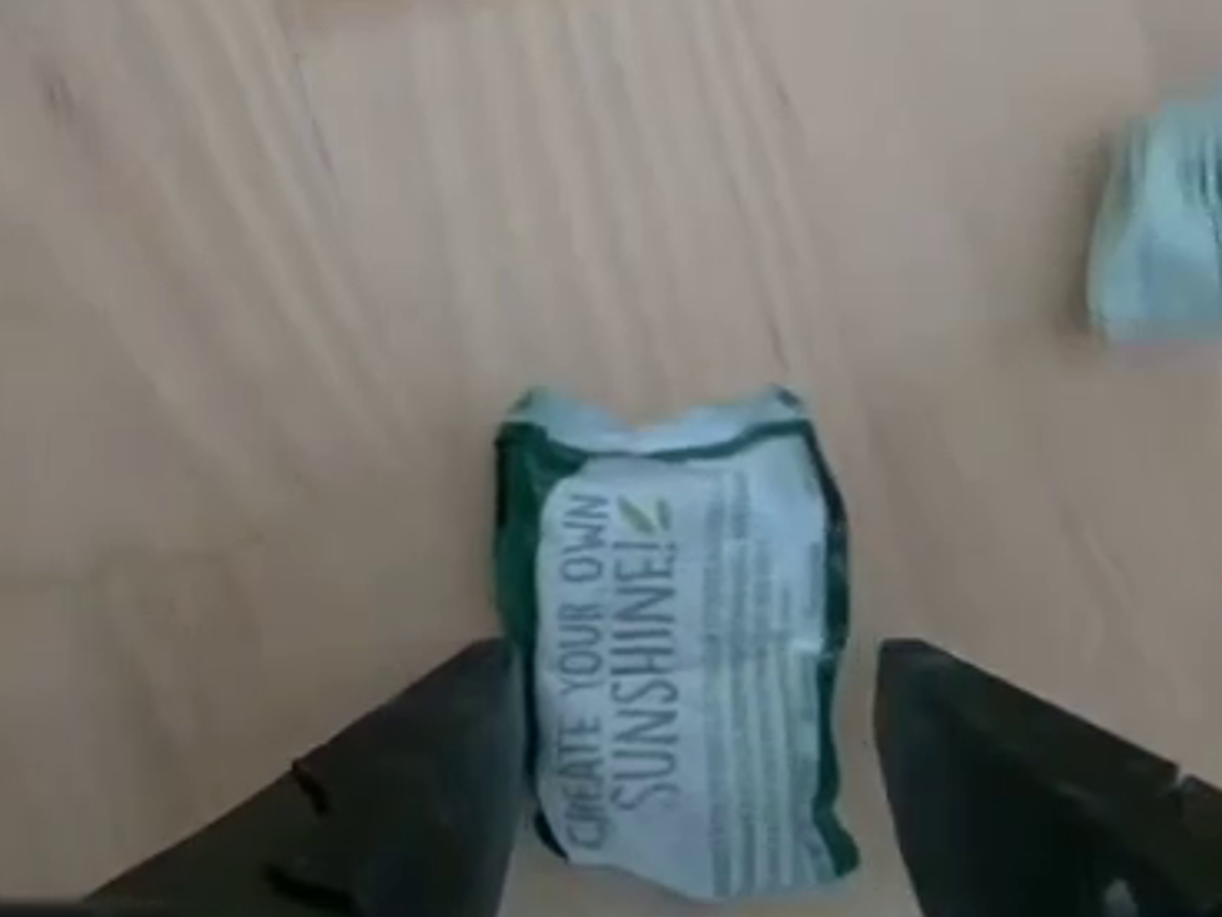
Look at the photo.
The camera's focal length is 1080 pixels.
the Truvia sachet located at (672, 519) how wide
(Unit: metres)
0.030 m

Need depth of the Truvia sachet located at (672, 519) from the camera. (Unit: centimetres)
Estimated at 9.6 cm.

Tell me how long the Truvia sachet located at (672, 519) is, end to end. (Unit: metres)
I'd say 0.043 m.

